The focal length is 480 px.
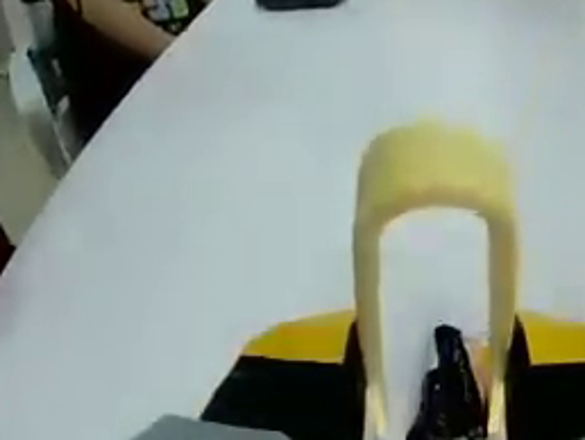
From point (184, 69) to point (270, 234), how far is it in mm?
207

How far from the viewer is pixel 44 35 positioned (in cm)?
90.7

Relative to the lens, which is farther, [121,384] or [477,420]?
[121,384]

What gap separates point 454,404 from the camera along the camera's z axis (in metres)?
0.159

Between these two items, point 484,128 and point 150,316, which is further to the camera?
point 484,128

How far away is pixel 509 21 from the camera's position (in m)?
0.358

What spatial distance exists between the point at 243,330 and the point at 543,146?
0.193 metres

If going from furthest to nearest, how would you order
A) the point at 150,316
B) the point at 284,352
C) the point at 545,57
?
the point at 545,57, the point at 150,316, the point at 284,352

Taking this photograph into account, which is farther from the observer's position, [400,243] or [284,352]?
[400,243]

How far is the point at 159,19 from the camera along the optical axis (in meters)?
0.837

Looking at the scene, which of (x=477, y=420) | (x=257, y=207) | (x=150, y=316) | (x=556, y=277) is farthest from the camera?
(x=257, y=207)

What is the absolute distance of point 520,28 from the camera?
34.8 cm

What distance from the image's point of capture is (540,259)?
0.198 metres

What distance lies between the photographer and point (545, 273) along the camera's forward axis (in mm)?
192

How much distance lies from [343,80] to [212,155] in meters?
0.112

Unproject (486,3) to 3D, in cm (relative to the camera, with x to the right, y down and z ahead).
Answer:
(17.9, -20.4, 38.9)

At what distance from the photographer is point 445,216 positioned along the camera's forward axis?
0.747 feet

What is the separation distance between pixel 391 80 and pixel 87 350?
262mm

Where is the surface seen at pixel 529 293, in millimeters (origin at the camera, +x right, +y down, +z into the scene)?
(99, 36, 188)

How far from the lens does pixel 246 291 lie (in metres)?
0.222

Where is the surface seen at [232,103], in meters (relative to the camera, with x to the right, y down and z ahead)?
(-0.044, -0.080, 0.333)

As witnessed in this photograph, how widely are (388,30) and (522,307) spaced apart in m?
0.277

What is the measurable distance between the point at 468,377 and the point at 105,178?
0.243 meters
